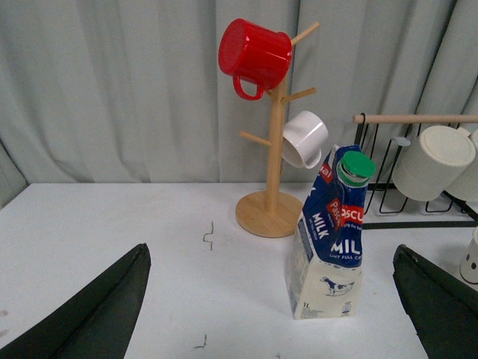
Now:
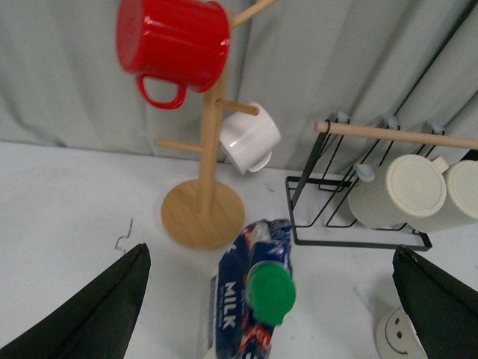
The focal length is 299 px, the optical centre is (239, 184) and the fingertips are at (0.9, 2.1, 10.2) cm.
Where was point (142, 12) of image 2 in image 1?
[244, 34]
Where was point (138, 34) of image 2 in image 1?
[240, 48]
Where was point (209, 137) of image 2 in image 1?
[276, 131]
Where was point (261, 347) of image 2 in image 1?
[356, 225]
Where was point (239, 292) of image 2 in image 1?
[325, 216]
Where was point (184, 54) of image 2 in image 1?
[265, 59]
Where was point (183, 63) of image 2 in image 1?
[264, 65]
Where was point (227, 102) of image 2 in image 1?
[289, 98]
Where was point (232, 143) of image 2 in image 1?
[293, 138]
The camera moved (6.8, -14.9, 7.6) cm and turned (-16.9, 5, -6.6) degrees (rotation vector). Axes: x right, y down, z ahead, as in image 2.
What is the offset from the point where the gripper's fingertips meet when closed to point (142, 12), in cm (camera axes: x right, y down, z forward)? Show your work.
Match in image 1: (244, 34)
Lens distortion: small
Corrected for the turn = (244, 34) rotated by (16.9, -5, 6.6) degrees = (243, -99)
Parallax in y = -99 - 12 = -111 px
Pixels from centre = -99 - 184 = -283 px
Depth = (focal length * move down - pixels from centre * move ahead) / parallax = (299 * (-14.9) - (-283) * 7.6) / (-111) = (-4455.1 - (-2150.8)) / (-111) = -2304.3 / (-111) = 20.8 cm
Right of the camera = (x - centre x) * depth / focal length = (142 - 239) * 20.8 / 299 = -6.7 cm
Down from the camera = (y - centre y) * depth / focal length = (12 - 184) * 20.8 / 299 = -12.0 cm
Offset = (right, down, depth) - fingertips = (-6.7, -12.0, 20.8) - (0.9, 2.1, 10.2) = (-7.6, -14.1, 10.6) cm
Between the fingers? no
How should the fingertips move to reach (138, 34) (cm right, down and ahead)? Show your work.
Match in image 1: (240, 48)
Lens distortion: small
Corrected for the turn = (240, 48) rotated by (16.9, -5, 6.6) degrees = (236, -80)
Parallax in y = -80 - 34 = -114 px
Pixels from centre = -80 - 184 = -264 px
Depth = (focal length * move down - pixels from centre * move ahead) / parallax = (299 * (-14.9) - (-264) * 7.6) / (-114) = (-4455.1 - (-2006.4)) / (-114) = -2448.7 / (-114) = 21.5 cm
Right of the camera = (x - centre x) * depth / focal length = (138 - 239) * 21.5 / 299 = -7.3 cm
Down from the camera = (y - centre y) * depth / focal length = (34 - 184) * 21.5 / 299 = -10.8 cm
Offset = (right, down, depth) - fingertips = (-7.3, -10.8, 21.5) - (0.9, 2.1, 10.2) = (-8.2, -12.9, 11.3) cm
Between the fingers? no
